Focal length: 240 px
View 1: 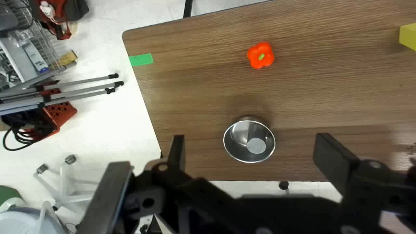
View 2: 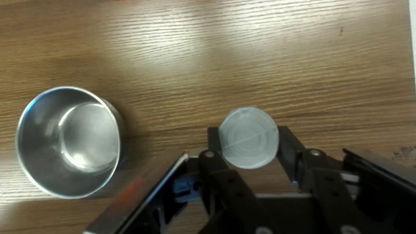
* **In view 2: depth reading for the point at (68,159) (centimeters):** 30.4
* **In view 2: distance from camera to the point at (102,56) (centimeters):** 29.9
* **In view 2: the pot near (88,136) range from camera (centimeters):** 30.3
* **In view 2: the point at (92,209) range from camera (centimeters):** 31.6
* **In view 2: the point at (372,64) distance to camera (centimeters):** 26.7
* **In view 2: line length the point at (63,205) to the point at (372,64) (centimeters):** 42.1
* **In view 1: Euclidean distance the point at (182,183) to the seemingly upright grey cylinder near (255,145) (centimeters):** 45.8
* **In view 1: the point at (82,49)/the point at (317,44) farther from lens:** point at (82,49)
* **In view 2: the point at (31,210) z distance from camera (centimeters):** 32.5
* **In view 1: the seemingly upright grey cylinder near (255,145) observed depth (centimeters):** 53.7
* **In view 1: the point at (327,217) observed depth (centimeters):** 8.3
